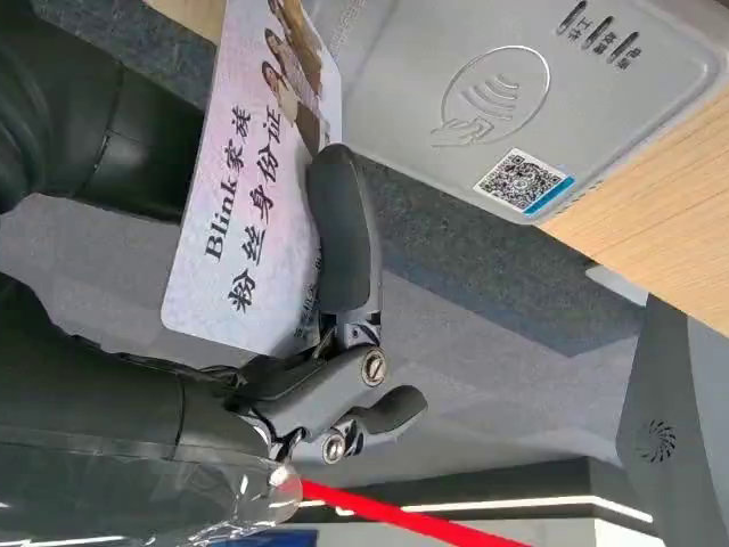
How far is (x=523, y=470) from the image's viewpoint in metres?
3.449

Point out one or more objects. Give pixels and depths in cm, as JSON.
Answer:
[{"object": "sensor", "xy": [529, 103], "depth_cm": 14.3}]

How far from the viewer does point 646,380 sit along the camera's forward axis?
1.208m

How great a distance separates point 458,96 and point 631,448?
1.272 m

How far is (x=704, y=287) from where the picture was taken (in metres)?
0.252

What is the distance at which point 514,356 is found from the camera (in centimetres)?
205.4

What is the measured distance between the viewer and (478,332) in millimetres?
1917

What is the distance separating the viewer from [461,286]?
1667 millimetres

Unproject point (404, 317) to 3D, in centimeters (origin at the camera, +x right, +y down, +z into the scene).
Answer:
(15.2, 16.9, 190.4)

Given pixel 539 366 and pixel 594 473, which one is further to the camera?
pixel 594 473

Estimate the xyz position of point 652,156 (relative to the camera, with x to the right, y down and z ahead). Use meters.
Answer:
(0.107, -0.044, 0.189)

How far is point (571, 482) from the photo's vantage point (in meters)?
3.126

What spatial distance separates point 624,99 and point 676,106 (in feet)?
0.044

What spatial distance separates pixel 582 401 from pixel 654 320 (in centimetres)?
127.7

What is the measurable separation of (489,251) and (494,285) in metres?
0.186

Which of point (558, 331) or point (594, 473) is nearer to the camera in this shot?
point (558, 331)

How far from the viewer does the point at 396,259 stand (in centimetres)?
158.3

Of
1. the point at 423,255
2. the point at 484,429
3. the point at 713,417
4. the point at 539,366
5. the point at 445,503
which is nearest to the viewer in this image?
the point at 713,417
